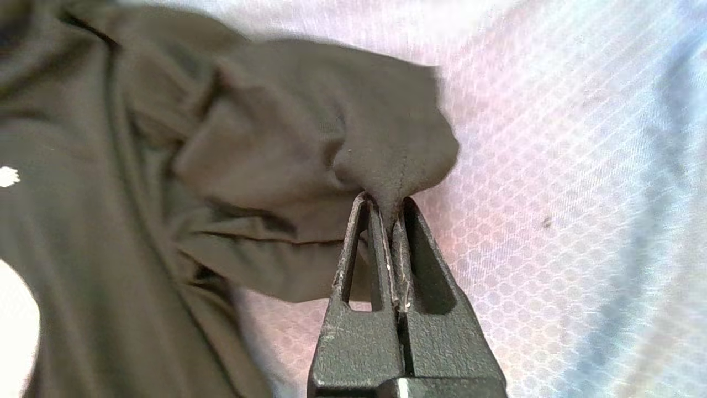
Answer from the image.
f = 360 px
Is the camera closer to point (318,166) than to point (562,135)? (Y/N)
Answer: Y
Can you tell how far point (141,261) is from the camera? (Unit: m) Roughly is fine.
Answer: 0.18 metres
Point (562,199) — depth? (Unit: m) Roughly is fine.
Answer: 0.18 metres
